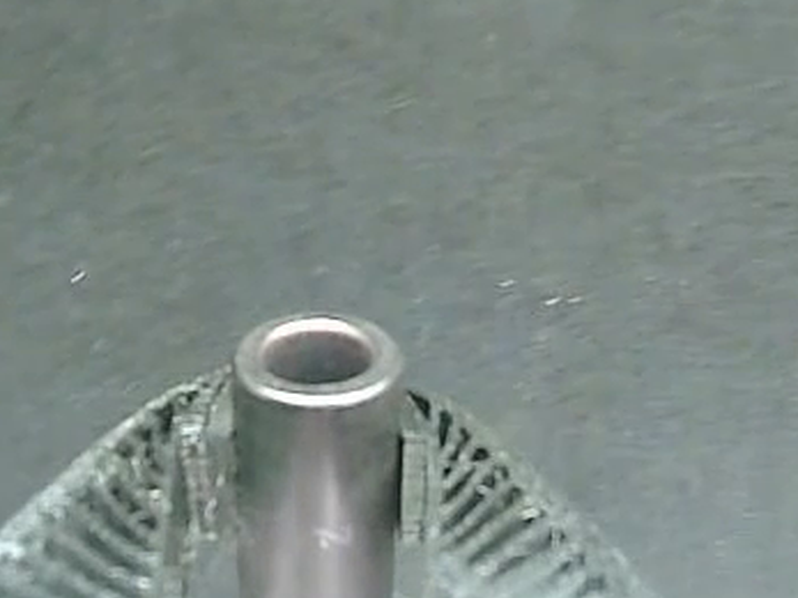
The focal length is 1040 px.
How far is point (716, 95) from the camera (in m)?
0.247
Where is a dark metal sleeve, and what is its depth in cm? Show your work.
Position in the image: (320, 481)
Edge pixels: (233, 485), (398, 485)
Size in pixels = 398 − 233 = 165 px
True size ≈ 2.0 cm
Depth = focal length × true size / size in pixels = 1040 × 2.0 / 165 = 12.6 cm
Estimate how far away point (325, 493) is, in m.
0.119
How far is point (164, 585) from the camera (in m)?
0.097
